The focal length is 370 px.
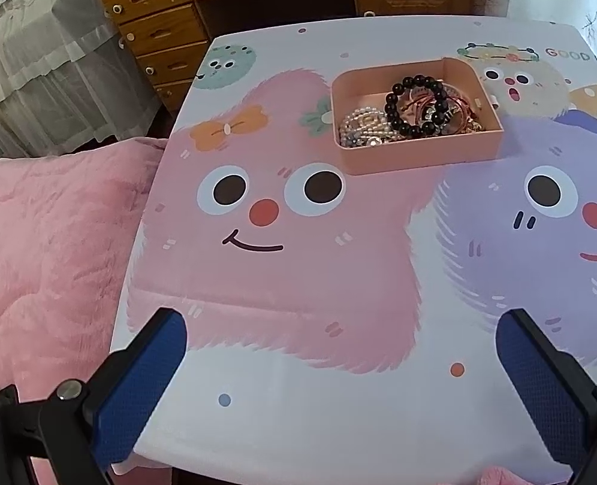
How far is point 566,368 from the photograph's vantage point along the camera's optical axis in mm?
70

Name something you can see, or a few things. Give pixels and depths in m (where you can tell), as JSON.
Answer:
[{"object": "pearl strand", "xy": [364, 123]}, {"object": "black bead bracelet", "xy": [415, 105]}, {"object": "cartoon-print table", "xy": [340, 414], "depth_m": 0.298}, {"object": "pink tray", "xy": [424, 156], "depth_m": 0.365}]

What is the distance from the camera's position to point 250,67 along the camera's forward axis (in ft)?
1.732

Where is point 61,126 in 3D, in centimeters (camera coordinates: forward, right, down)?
(138.0, -110.8, -49.7)

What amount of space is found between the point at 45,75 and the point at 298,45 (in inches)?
48.55

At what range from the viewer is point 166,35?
1065 millimetres

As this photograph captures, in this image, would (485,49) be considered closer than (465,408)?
No

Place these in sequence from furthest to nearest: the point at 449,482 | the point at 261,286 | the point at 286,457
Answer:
1. the point at 261,286
2. the point at 286,457
3. the point at 449,482

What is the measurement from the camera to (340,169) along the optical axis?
40.5 cm

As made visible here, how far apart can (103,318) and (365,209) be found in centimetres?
50.6

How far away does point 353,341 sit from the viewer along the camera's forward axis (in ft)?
1.061

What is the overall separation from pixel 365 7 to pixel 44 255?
3.433 feet

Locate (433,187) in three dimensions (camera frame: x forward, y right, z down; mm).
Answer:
(367, 142, -57)

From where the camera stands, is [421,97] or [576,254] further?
[421,97]

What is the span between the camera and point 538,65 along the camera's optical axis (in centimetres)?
40.7

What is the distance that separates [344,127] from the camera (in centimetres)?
41.9

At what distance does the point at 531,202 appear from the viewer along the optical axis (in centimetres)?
33.1

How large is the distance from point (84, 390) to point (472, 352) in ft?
0.999
